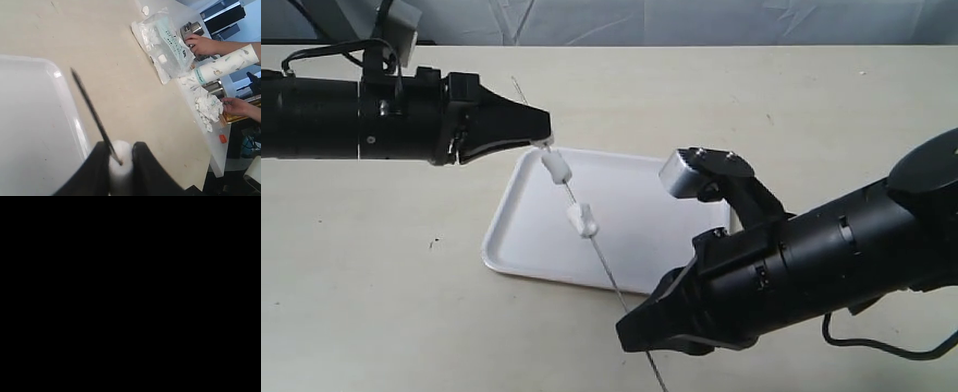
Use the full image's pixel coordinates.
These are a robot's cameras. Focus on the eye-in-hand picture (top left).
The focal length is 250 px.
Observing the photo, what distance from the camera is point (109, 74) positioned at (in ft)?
1.680

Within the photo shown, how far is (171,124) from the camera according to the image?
0.676m

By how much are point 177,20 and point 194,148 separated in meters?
0.785

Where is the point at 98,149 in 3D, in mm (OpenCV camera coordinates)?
(-13, 22, 105)

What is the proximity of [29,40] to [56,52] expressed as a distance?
0.162ft

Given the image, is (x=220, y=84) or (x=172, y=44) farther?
(x=220, y=84)

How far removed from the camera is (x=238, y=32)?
519.6cm

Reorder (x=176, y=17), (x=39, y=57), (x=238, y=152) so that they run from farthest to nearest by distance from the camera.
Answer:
(x=238, y=152)
(x=176, y=17)
(x=39, y=57)

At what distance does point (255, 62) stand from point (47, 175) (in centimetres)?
76.0

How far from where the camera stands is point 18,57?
31.5 centimetres

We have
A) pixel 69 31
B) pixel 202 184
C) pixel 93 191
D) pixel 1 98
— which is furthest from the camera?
pixel 202 184

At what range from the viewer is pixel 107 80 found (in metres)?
0.497

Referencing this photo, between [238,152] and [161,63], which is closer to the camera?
[161,63]

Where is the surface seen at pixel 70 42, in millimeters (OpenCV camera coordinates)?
(-108, -101, 446)

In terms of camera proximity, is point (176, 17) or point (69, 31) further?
point (176, 17)

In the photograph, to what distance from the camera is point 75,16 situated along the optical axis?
498 millimetres

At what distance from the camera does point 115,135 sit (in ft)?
1.450

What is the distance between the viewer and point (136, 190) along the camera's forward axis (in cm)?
10.0

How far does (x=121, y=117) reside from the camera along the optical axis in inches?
18.93

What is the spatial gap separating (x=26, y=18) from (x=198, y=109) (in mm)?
688

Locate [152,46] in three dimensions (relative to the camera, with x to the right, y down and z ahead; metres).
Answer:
(0.067, -0.157, 0.756)

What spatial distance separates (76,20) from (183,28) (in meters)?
0.866

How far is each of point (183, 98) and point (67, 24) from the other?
51.3 centimetres
